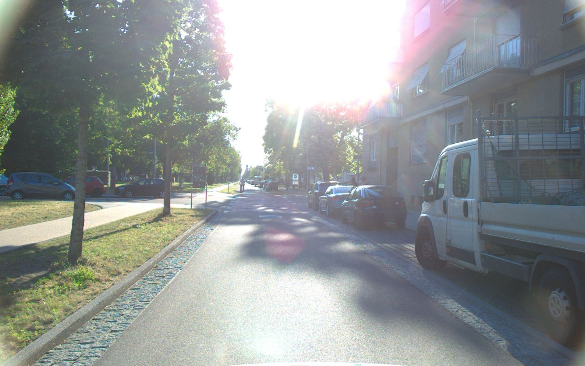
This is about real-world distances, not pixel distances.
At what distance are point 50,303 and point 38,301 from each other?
9.6 inches

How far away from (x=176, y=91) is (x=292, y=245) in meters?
8.54

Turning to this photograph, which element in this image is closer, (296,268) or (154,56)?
(154,56)

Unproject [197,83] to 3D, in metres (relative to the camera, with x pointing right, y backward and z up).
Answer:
(-3.49, -17.25, 3.24)

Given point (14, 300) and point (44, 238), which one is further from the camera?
point (44, 238)

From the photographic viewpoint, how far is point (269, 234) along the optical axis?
13772 mm

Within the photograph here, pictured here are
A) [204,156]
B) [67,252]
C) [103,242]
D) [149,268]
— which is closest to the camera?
[149,268]

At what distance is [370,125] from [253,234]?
16.7 meters

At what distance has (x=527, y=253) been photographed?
20.8 feet

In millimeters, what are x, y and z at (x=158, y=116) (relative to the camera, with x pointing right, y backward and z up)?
(-5325, -18884, 2340)

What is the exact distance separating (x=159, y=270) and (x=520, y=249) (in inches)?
223

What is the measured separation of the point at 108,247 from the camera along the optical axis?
10.3m

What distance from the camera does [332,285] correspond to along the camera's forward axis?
7146 mm

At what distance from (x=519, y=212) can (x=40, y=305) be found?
221 inches

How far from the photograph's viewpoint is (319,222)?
61.2ft

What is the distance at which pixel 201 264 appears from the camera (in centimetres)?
885

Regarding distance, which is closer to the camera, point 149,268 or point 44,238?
point 149,268

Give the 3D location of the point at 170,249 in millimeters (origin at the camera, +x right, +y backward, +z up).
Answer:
(-2634, -10227, -1382)

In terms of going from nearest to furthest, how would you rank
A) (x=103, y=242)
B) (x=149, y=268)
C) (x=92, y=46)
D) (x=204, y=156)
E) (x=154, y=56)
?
(x=92, y=46) → (x=154, y=56) → (x=149, y=268) → (x=103, y=242) → (x=204, y=156)

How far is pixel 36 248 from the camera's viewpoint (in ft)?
32.7

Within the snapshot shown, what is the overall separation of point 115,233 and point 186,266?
17.0 ft

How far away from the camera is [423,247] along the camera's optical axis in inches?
360

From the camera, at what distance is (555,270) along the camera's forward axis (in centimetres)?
512
